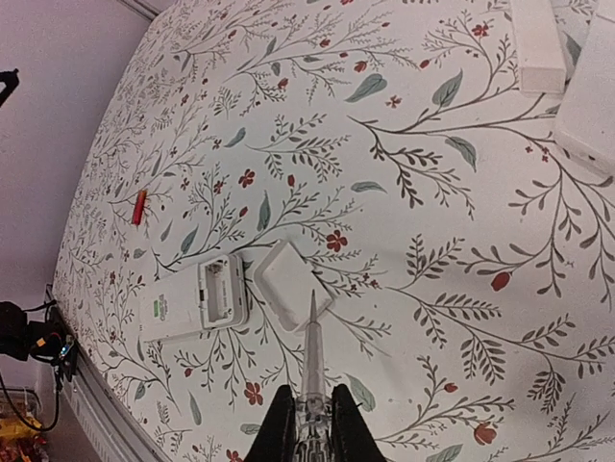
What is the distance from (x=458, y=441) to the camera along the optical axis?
133 mm

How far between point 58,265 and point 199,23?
0.562 metres

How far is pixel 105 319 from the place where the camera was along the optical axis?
36.6 cm

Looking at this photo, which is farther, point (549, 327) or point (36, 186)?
point (36, 186)

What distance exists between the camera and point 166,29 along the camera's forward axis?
541 mm

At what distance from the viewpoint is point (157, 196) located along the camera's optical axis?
13.73 inches

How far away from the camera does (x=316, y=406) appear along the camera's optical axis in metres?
0.078

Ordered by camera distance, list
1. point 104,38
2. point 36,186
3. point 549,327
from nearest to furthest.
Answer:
1. point 549,327
2. point 36,186
3. point 104,38

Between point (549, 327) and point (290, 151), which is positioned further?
point (290, 151)

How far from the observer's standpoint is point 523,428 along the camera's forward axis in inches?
4.62

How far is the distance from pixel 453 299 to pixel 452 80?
5.42 inches

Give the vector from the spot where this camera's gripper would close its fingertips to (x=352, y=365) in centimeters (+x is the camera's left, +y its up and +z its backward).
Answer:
(-2.4, -2.6, -8.5)

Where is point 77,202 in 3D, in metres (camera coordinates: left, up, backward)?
(0.477, 0.054, -0.559)

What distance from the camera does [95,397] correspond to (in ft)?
1.145

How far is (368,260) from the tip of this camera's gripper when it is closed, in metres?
0.108

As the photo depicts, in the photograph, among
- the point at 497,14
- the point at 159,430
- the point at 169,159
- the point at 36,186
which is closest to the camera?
the point at 497,14

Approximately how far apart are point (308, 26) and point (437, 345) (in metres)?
0.295

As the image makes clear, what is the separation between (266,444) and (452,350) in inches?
4.79

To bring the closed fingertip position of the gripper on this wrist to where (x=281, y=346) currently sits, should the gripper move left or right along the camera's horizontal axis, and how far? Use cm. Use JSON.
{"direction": "left", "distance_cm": 2.0}

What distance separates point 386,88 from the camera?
0.212 meters

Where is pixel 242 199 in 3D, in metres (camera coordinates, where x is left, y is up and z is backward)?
(0.054, 0.024, -0.264)

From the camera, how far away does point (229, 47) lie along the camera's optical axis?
1.162 feet

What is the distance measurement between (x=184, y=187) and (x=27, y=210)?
0.540 m

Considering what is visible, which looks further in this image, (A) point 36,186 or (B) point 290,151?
(A) point 36,186

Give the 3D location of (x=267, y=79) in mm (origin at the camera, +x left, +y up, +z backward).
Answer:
(40, 143, -290)

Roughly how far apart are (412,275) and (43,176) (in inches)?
30.22

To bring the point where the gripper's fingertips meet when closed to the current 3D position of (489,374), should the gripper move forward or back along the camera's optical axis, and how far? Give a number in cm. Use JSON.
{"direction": "forward", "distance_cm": 4.3}
